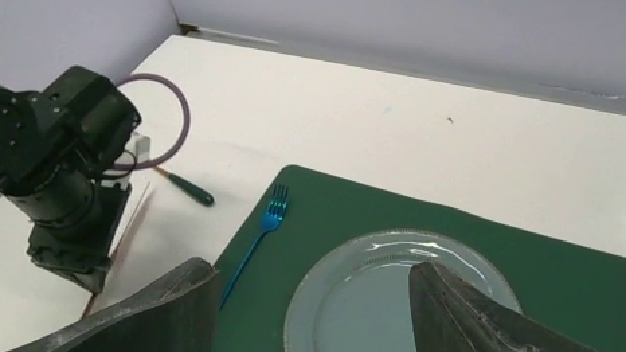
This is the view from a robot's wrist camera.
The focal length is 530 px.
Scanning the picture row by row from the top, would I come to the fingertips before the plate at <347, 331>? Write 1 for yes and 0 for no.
1
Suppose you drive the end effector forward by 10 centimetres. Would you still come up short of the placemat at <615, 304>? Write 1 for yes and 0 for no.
1
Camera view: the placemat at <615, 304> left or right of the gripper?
right
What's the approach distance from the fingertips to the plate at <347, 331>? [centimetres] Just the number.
15.4
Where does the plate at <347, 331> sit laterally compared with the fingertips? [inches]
1.0 right
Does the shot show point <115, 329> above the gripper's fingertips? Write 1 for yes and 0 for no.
0
